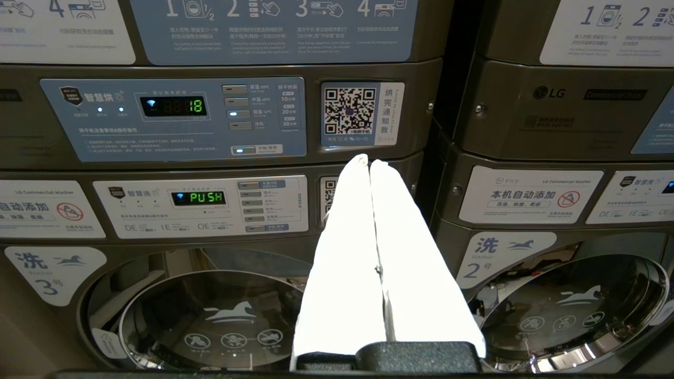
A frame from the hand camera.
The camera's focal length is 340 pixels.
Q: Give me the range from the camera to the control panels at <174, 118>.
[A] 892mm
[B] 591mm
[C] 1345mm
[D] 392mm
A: [D] 392mm
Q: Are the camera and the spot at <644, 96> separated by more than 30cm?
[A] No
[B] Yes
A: [B] Yes
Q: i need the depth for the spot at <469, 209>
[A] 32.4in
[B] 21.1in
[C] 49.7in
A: [B] 21.1in
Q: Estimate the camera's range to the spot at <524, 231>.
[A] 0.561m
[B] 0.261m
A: [A] 0.561m
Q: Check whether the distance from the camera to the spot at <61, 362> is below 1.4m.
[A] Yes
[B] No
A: [A] Yes
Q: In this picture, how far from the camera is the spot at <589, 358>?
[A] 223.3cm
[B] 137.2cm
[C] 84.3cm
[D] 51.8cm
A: [C] 84.3cm
